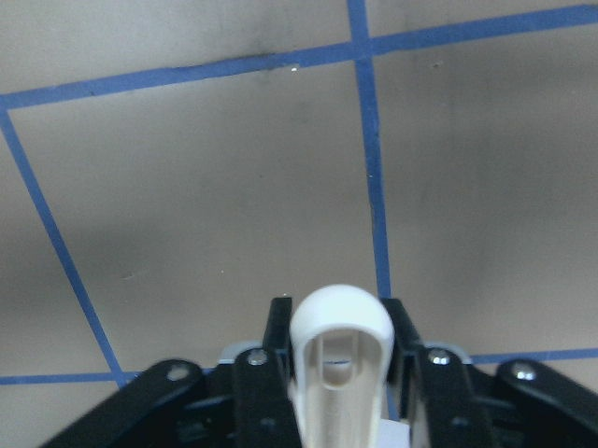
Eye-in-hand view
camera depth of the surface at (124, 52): 0.26 m
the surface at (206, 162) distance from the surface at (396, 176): 0.12 m
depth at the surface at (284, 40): 0.25 m
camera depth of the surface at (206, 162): 0.28 m
